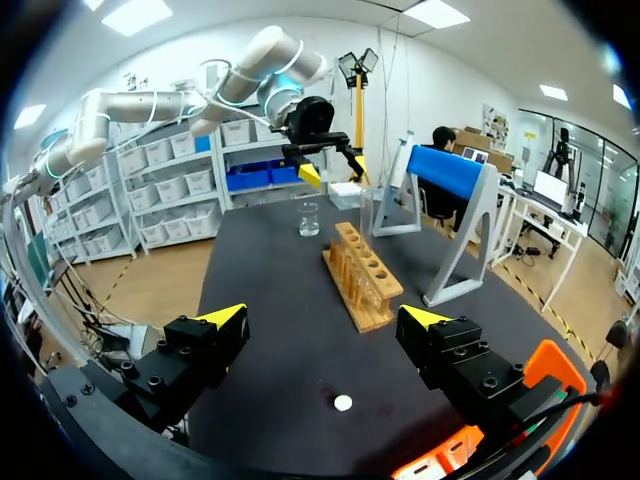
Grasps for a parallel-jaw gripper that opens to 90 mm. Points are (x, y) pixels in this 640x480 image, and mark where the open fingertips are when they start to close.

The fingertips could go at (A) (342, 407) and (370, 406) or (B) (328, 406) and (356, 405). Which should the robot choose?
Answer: B

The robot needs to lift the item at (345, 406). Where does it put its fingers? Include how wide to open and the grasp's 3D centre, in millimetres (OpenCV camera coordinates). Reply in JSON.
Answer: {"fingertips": [[327, 404], [358, 408]], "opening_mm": 42, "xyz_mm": [24, 227, 207]}

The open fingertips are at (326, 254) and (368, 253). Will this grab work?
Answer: Yes

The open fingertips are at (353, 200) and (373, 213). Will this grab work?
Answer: Yes

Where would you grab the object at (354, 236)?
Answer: [[349, 205], [375, 202]]

